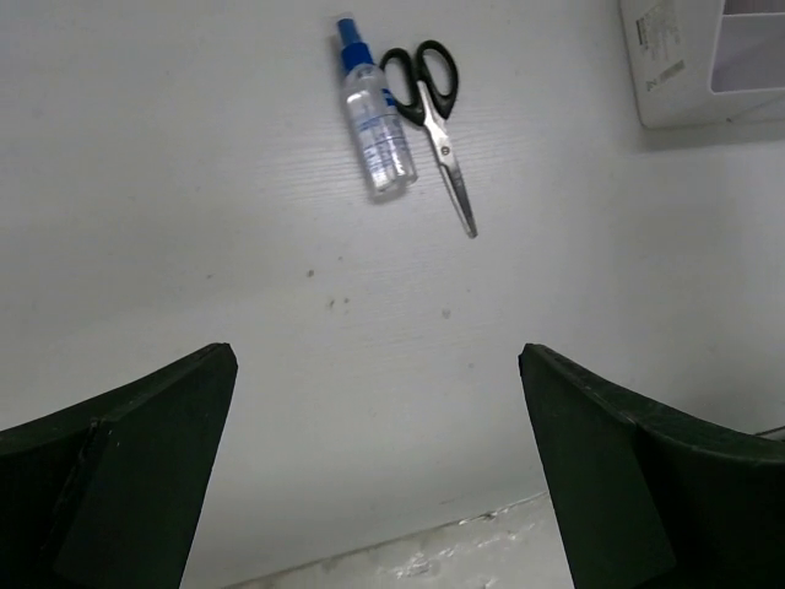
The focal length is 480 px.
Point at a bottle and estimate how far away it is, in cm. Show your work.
Pixel: (374, 119)
Endpoints: (347, 113), (392, 98)
Apparent size = √((392 − 347)² + (113 − 98)²) = 47 px
True size ≈ 3.5 cm
Distance from the camera = focal length × true size ÷ apparent size = 480 × 3.5 ÷ 47 = 35.7 cm
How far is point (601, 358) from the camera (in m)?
0.406
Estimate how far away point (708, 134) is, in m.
0.445
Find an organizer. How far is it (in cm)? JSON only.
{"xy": [707, 58], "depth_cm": 35.2}
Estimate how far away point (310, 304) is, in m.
0.351
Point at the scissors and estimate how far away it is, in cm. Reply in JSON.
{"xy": [429, 109], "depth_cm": 37.5}
